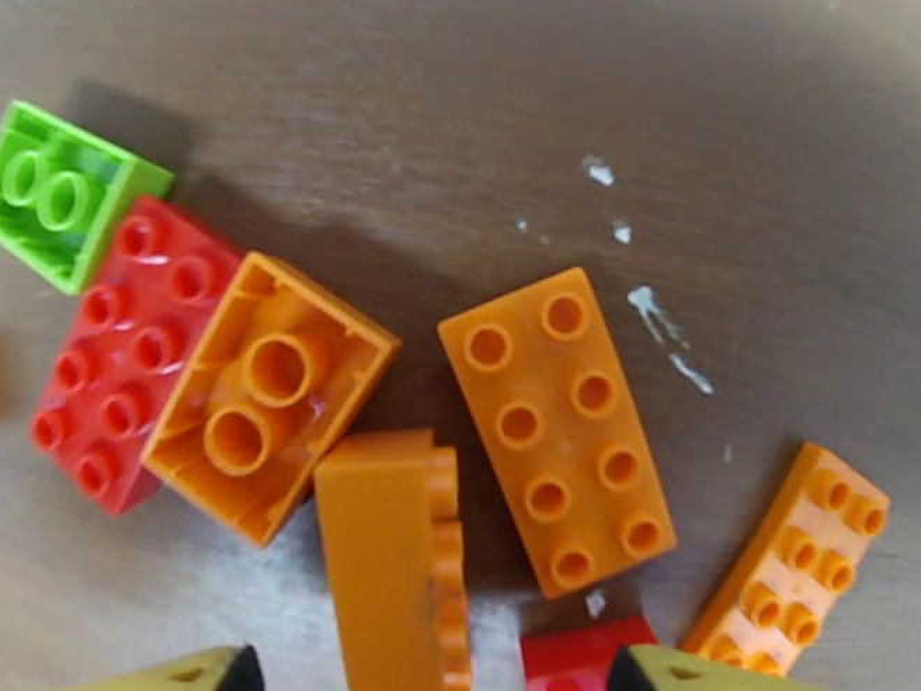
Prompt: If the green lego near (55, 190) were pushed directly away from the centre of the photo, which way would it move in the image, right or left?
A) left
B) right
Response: A

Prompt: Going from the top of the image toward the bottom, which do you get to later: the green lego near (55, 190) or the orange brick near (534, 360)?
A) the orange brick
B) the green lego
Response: A

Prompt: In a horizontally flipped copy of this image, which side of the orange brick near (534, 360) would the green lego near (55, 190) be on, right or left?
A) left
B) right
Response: B

